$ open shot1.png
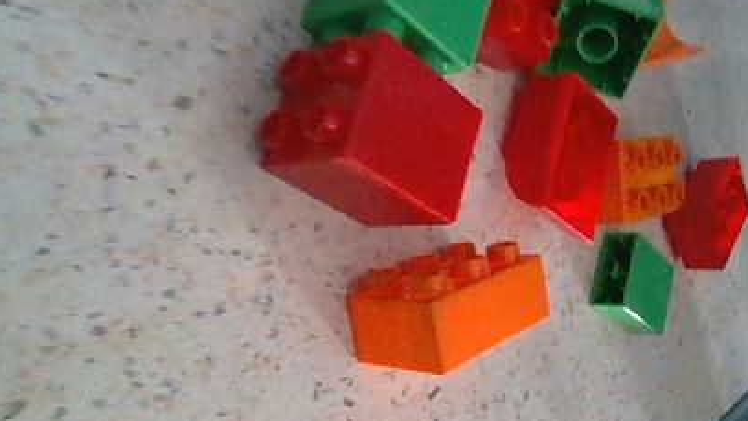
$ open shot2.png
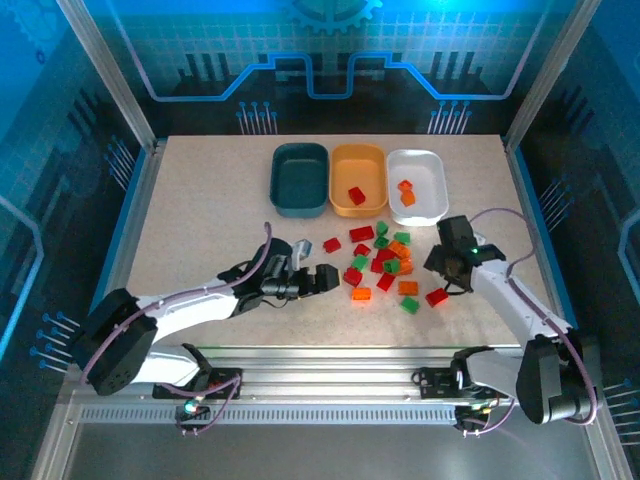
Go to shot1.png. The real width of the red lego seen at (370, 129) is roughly 5.0 cm.
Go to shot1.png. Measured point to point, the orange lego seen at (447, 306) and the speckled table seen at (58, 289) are 8.4 cm apart.
